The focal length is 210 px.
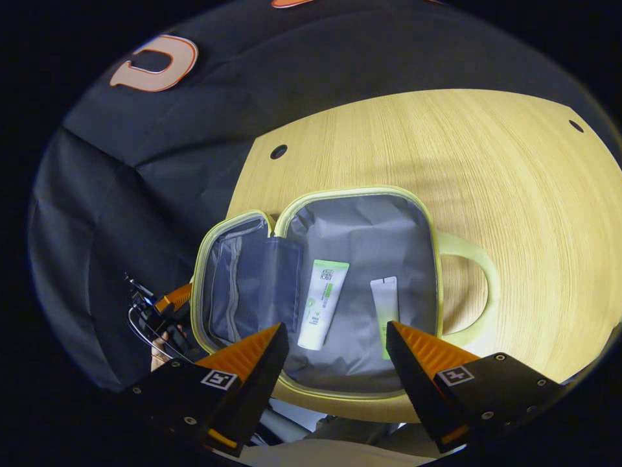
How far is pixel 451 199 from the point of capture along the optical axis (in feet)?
0.89

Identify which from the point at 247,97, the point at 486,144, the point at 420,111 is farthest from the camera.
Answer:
the point at 247,97

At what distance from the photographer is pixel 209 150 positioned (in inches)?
23.55

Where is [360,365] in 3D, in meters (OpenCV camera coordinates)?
(0.065, 0.212, 0.235)

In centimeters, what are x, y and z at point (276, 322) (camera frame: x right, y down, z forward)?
(-5.0, 13.7, 26.1)

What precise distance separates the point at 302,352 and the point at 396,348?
222 mm

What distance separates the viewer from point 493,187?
0.23 metres

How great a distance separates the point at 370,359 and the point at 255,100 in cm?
66.3

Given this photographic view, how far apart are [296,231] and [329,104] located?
415 millimetres

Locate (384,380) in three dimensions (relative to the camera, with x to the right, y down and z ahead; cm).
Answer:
(8.9, 21.4, 19.2)

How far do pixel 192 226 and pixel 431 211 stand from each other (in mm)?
866

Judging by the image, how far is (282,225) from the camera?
321mm

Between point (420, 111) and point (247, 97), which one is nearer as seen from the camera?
point (420, 111)

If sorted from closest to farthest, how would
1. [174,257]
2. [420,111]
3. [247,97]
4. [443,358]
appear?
[443,358], [420,111], [247,97], [174,257]

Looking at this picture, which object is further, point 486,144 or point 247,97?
point 247,97

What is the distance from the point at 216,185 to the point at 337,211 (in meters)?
0.62

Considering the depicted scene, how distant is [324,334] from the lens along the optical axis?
275 mm

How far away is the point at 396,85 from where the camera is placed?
0.36 metres

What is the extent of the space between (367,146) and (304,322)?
0.39 meters

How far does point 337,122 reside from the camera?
0.46 m

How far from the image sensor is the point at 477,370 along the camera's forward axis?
0.165 feet

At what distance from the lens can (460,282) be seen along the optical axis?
22.6 centimetres
